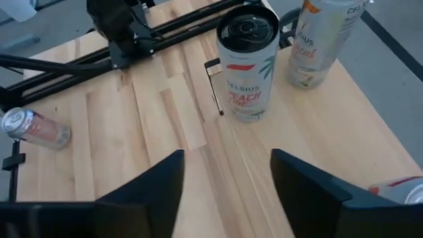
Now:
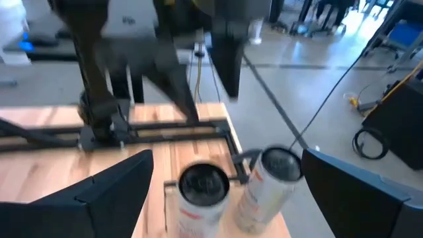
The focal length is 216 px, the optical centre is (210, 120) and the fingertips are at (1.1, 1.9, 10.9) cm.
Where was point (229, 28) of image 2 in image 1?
out of view
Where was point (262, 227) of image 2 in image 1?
[321, 75]
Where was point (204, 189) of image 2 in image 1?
[248, 33]
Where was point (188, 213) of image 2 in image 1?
[238, 66]
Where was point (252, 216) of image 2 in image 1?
[308, 66]
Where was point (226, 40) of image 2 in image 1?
out of view
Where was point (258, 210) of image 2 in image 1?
[314, 56]
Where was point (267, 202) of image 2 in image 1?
[325, 38]
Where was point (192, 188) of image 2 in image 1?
[234, 37]
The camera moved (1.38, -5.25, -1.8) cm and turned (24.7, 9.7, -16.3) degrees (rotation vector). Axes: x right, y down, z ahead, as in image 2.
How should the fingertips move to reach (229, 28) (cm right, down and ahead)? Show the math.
Match in image 1: out of view, so can't triangulate
Depth by eye ≈ 22.7 cm
Right of the camera ≈ 2.1 cm
Down from the camera ≈ -9.8 cm
Offset = (right, down, depth) − fingertips = (2.1, -9.8, 22.7) − (1.1, 1.9, 10.9) = (1.0, -11.7, 11.8) cm
Would the fingertips close on that exact spot? no
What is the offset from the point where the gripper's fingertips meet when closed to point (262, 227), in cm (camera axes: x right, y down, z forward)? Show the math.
Match in image 1: (321, 75)
Lens distortion: small
Without the rotation = (321, 75) rotated by (-24.7, -9.7, 16.3) degrees = (275, 196)
Disparity in y = 196 − 227 = -31 px
Pixels from centre = 196 − 120 = 76 px
Depth = (focal length × move down − pixels from centre × move ahead) / disparity = (216 × (-5.25) − 76 × (-1.8)) / (-31) = (-1134 − (-136.8)) / (-31) = -997.2 / (-31) = 32.2 cm
Right of the camera = (x − centre x) × depth / focal length = (262 − 210) × 32.2 / 216 = 7.8 cm
Down from the camera = (y − centre y) × depth / focal length = (227 − 120) × 32.2 / 216 = 16.0 cm
Offset = (right, down, depth) − fingertips = (7.8, 16.0, 32.2) − (1.1, 1.9, 10.9) = (6.7, 14.1, 21.3) cm
Would the fingertips close on that exact spot? no
